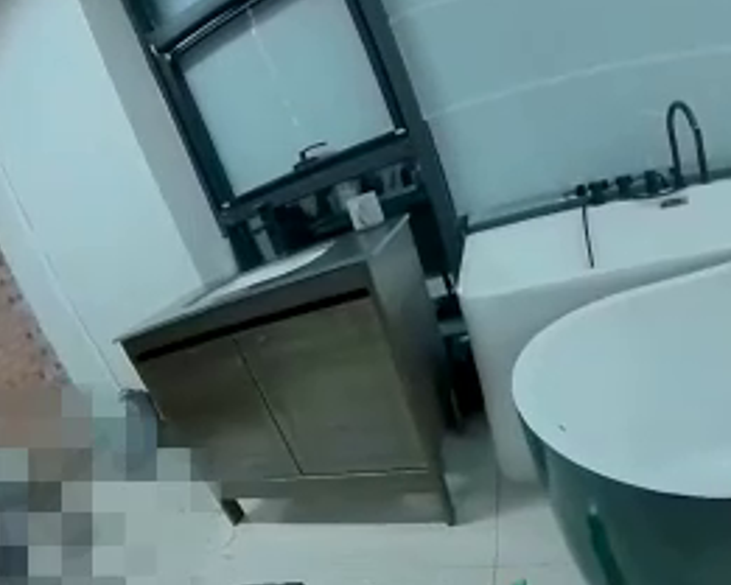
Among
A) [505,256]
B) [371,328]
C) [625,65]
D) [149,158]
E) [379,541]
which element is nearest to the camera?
[371,328]

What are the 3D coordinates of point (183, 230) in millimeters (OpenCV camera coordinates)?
(-728, -268, 1648)

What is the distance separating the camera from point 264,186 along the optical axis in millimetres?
1793

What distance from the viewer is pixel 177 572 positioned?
108.1 centimetres

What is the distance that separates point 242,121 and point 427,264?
0.984 m

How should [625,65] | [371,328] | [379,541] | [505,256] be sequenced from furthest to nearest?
[625,65] > [505,256] > [379,541] > [371,328]

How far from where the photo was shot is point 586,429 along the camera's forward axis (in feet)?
2.271

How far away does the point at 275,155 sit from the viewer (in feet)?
5.820

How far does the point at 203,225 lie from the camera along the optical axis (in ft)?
5.789

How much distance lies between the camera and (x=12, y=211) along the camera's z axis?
6.218ft

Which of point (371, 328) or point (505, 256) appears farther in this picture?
point (505, 256)

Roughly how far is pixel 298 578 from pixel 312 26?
74.61 inches

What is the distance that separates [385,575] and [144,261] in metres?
1.565

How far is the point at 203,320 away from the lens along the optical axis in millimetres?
968

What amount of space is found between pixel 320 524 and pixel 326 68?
5.378 feet

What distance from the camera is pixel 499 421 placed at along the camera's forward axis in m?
1.061

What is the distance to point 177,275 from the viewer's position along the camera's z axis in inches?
66.83

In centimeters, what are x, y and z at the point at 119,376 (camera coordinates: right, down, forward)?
(-136.1, 42.0, 207.9)

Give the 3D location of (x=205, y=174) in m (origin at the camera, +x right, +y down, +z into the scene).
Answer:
(-0.690, -0.537, 1.814)

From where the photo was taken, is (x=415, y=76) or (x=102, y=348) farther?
(x=102, y=348)

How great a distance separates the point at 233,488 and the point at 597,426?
40.55 inches

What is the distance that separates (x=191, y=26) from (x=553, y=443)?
1.941 metres

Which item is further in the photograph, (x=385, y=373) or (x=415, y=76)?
(x=415, y=76)
